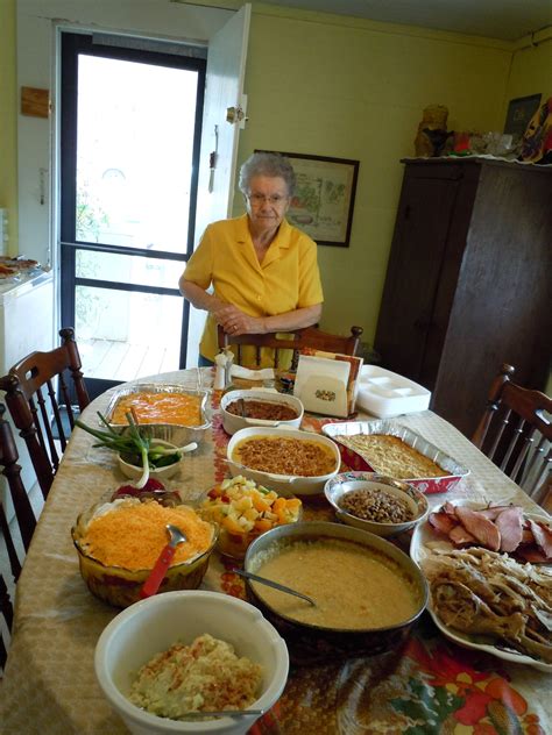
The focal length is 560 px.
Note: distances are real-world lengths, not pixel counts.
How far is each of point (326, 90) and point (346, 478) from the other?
2629 mm

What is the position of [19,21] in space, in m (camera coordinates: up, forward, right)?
(1.86, 3.01, -1.38)

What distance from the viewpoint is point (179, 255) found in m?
3.73

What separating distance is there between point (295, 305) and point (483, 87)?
194cm

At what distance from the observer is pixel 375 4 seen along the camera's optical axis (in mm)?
2795

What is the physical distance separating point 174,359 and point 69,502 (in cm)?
303

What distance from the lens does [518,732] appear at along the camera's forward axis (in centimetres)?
73

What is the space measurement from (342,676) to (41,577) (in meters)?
0.50

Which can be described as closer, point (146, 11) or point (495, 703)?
point (495, 703)

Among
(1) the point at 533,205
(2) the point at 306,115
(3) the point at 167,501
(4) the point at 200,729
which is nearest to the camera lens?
(4) the point at 200,729

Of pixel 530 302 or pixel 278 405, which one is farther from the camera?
pixel 530 302

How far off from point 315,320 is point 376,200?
1308 mm

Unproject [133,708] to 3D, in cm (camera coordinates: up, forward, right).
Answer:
(-36, 59, -15)

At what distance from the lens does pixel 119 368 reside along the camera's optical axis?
4.03 metres

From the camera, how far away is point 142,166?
12.0 ft

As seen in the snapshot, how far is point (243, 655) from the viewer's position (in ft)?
2.38

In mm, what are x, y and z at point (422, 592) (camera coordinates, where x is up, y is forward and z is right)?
(-345, 855, 223)

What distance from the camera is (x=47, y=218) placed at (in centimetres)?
329

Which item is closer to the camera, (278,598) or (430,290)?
(278,598)

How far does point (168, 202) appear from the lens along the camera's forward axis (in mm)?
3717

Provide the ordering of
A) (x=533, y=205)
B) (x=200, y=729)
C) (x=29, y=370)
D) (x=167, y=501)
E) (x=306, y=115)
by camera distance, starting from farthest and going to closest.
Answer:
1. (x=306, y=115)
2. (x=533, y=205)
3. (x=29, y=370)
4. (x=167, y=501)
5. (x=200, y=729)

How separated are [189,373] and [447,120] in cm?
232

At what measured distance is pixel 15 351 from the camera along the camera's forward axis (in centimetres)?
250
